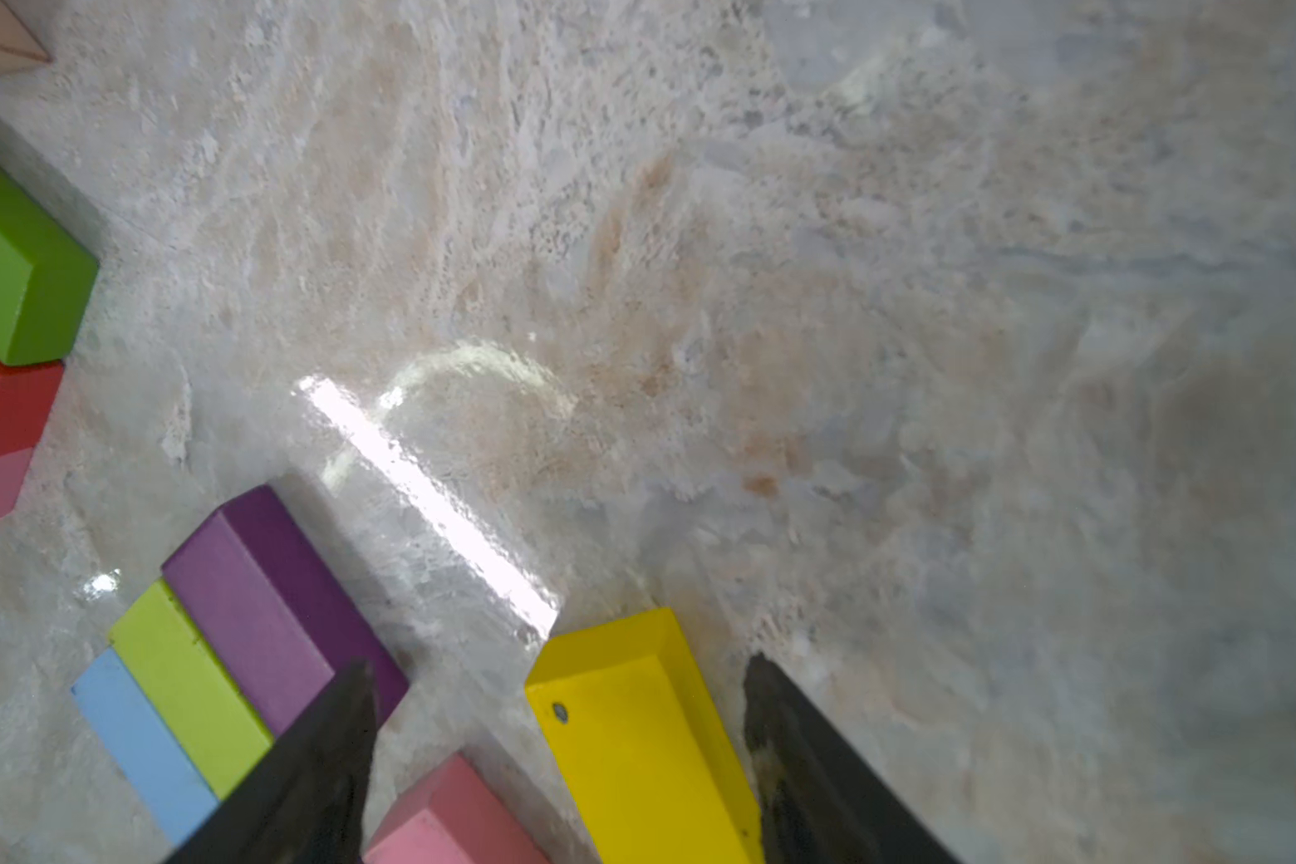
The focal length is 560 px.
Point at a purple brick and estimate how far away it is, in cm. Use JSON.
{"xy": [279, 621], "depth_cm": 12.7}
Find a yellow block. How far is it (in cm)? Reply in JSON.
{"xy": [616, 689], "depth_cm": 10.4}
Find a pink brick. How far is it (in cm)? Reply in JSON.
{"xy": [450, 824], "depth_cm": 12.5}
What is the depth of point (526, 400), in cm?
11.5
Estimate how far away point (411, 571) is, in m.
0.132
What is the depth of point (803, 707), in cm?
7.9
